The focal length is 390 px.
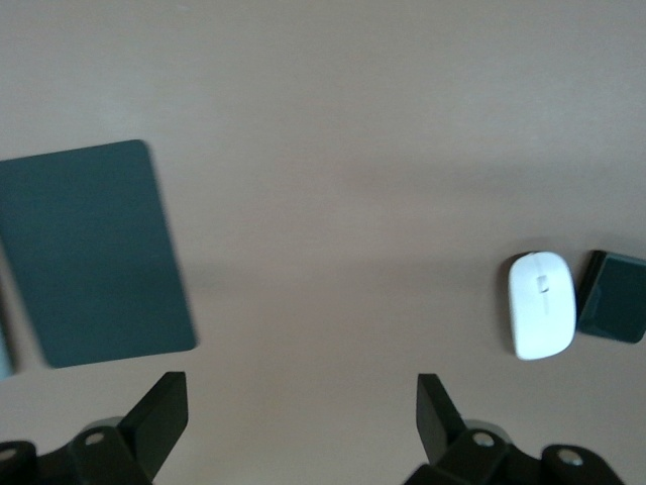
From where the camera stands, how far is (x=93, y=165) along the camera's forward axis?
34.7 centimetres

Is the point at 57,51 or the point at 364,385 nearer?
the point at 57,51

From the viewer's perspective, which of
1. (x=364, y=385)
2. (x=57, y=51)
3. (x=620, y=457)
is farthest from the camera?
(x=620, y=457)

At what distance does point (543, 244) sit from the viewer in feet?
1.239

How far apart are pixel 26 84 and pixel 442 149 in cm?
36.4

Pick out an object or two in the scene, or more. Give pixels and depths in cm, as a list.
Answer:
- mouse (541, 303): 36.8 cm
- phone (613, 309): 38.5 cm
- black mat (95, 252): 36.6 cm

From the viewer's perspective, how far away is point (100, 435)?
0.105 metres

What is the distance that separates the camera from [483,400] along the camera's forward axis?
0.420 m

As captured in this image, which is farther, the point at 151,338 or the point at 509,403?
the point at 509,403

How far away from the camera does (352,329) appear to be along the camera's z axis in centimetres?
39.5

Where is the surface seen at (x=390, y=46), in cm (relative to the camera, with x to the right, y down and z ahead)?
(5.4, -16.9, 33.0)

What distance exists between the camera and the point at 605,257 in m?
0.370

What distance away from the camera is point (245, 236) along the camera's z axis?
36.8cm

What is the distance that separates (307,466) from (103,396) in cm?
23.3

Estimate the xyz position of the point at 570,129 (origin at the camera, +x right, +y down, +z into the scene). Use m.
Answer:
(0.221, -0.106, 0.350)

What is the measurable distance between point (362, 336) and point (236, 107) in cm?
24.8

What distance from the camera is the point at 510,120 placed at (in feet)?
1.138

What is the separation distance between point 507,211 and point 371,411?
0.249 metres
